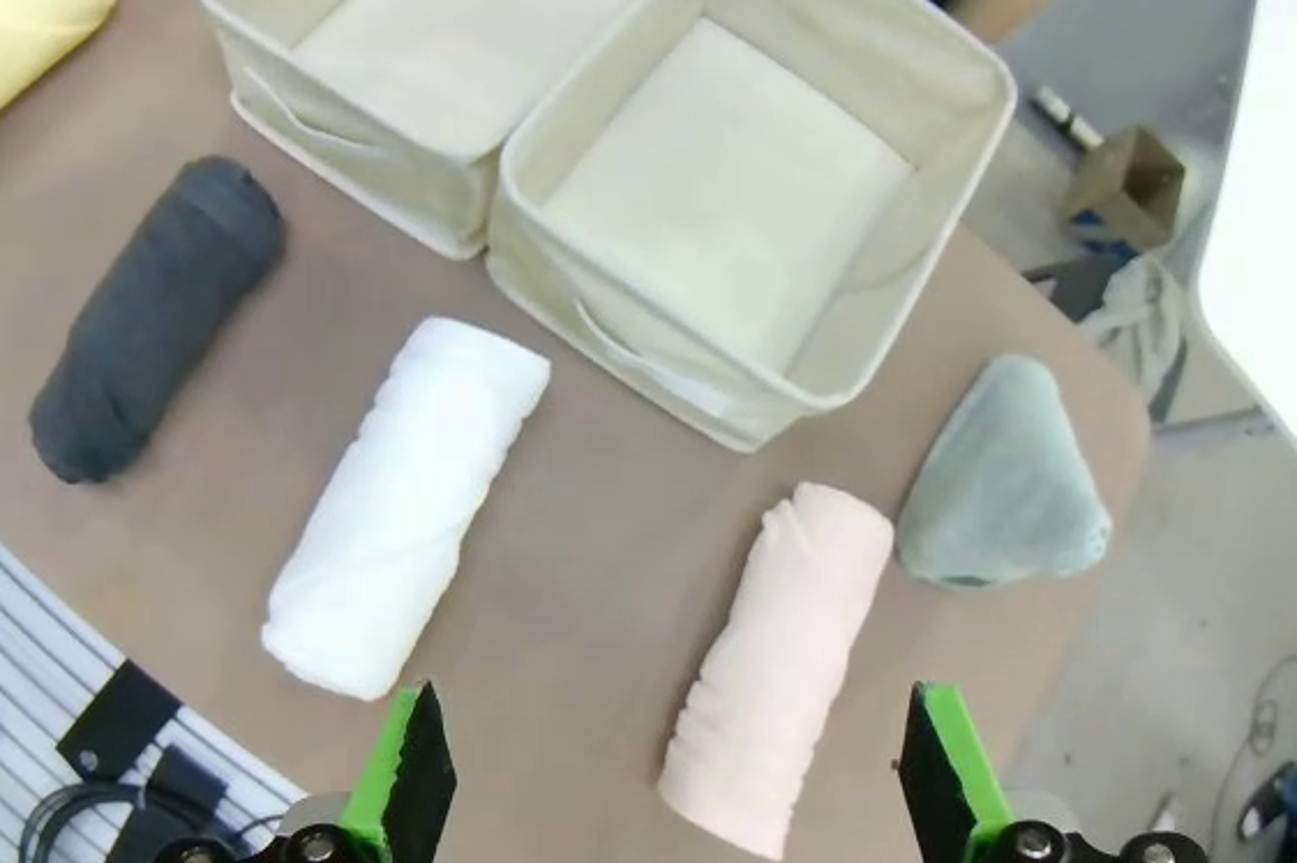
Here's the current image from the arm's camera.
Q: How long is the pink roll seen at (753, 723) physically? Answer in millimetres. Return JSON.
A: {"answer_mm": 219}
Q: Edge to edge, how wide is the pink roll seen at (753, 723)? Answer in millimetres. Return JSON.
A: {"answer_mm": 79}
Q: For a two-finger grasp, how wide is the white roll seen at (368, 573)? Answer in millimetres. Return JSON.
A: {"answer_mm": 79}
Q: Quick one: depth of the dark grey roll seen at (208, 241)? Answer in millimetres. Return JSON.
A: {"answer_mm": 413}
